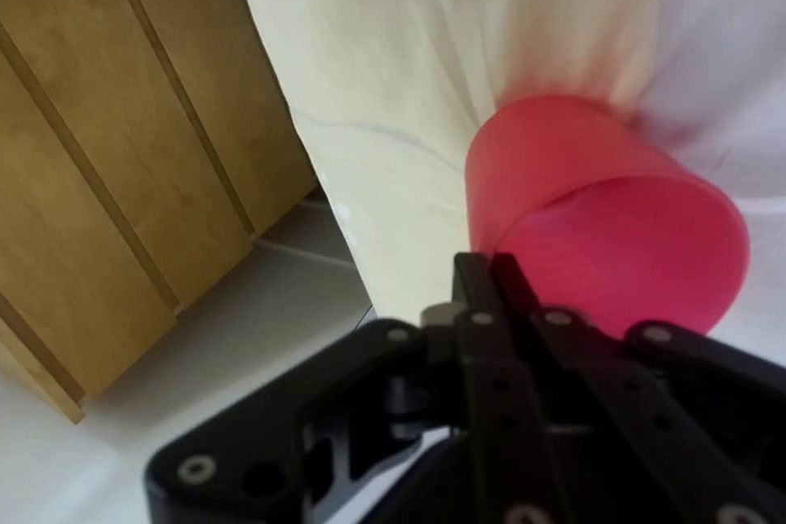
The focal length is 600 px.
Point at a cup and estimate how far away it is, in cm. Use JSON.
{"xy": [549, 149], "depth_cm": 17.6}
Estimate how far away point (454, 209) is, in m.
0.275
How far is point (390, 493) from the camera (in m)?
0.084
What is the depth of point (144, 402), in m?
1.140
